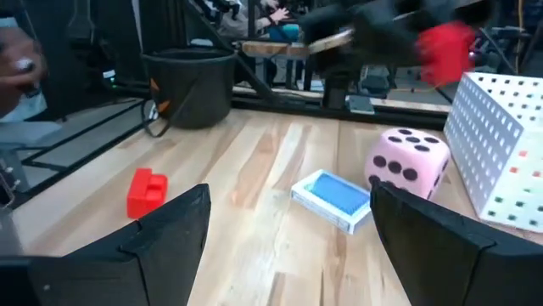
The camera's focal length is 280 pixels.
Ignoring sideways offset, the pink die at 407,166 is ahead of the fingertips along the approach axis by 19.7 cm.
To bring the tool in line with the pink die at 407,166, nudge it right.
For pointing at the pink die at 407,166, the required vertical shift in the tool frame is down.
